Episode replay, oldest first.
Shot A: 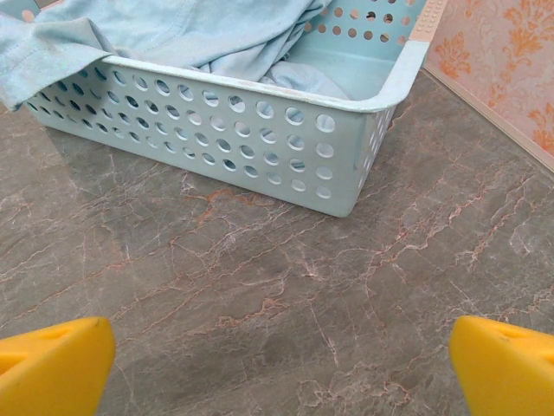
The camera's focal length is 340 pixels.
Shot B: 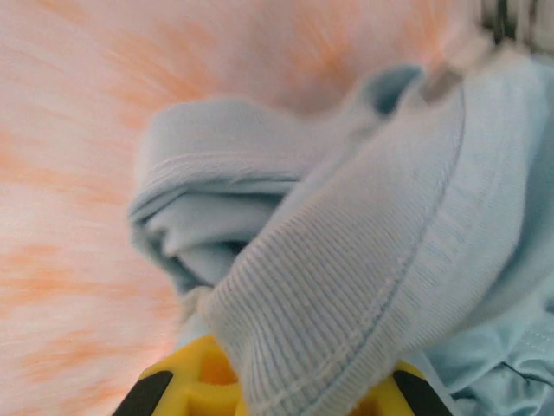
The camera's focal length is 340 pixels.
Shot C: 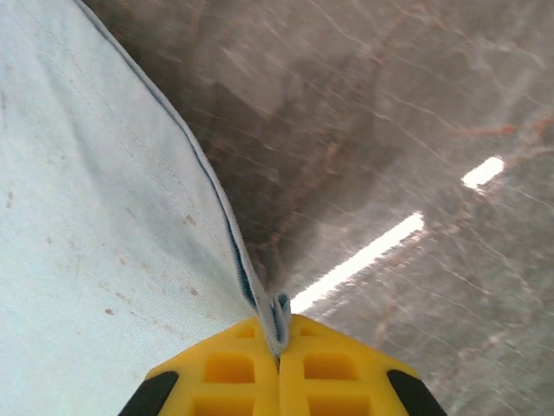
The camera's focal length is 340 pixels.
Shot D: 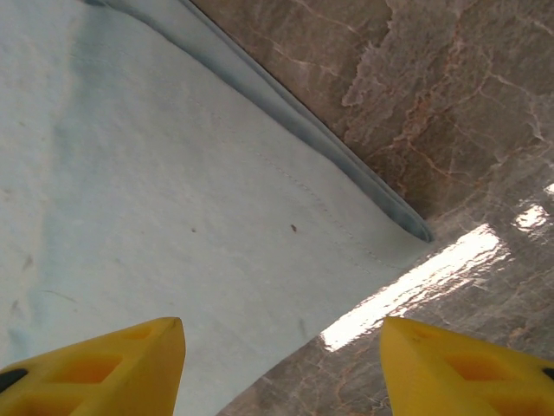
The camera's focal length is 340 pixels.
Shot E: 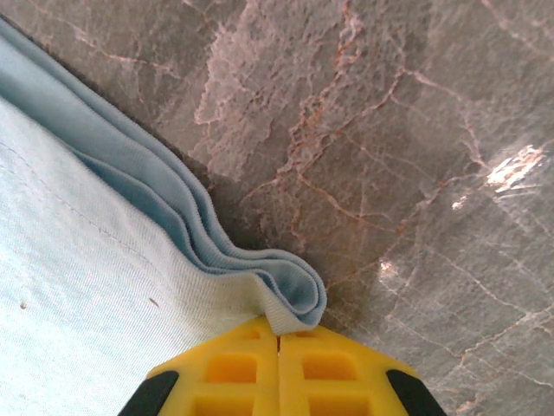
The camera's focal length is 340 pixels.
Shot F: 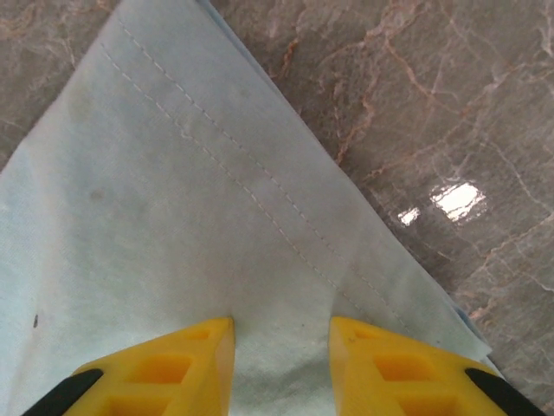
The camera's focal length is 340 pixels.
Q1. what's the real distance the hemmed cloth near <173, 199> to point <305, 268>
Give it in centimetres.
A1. About 3.9 cm, straight-line.

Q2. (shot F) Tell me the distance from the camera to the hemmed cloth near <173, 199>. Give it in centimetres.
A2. 8.6 cm or so.

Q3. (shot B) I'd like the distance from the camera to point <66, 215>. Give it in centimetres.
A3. The camera is 17.8 cm from point <66, 215>.

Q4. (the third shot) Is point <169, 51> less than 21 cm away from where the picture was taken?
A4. yes

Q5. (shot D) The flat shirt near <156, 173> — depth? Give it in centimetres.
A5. It's roughly 14.7 cm from the lens.

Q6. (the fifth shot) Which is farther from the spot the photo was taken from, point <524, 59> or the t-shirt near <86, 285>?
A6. It's the t-shirt near <86, 285>.

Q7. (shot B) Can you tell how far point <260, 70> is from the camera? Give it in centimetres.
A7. Maybe 19.0 cm.

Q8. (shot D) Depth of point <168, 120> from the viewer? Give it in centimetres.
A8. Maybe 13.5 cm.

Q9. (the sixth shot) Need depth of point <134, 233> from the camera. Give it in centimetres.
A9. Roughly 8.9 cm from the viewpoint.

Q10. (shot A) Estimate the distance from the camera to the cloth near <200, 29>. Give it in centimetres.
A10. It's 27.6 cm away.

